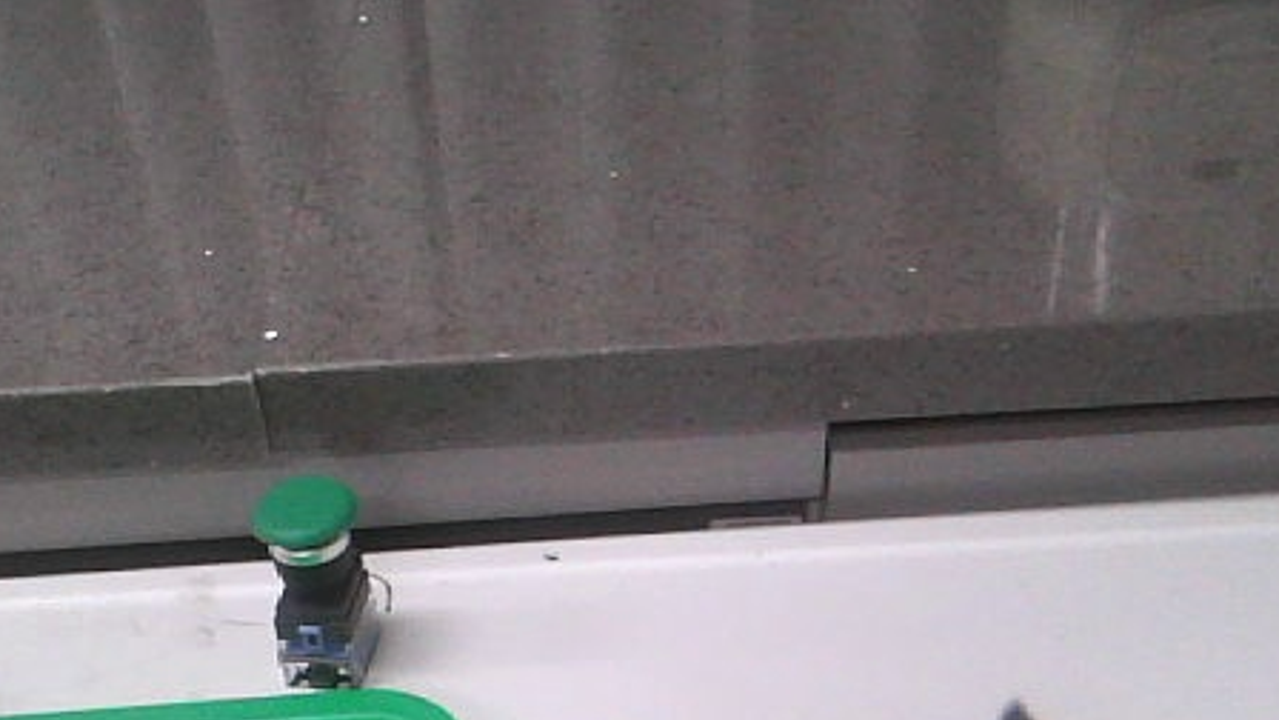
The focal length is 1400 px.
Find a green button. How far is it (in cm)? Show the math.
Pixel: (309, 510)
Endpoints: (255, 512), (355, 512)
Apparent size = 355 - 255 = 100 px
Real size: about 3.5 cm
Distance = focal length * real size / apparent size = 1400 * 3.5 / 100 = 49.0 cm
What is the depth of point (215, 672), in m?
0.537
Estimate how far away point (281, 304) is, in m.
0.576
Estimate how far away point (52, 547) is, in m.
0.599
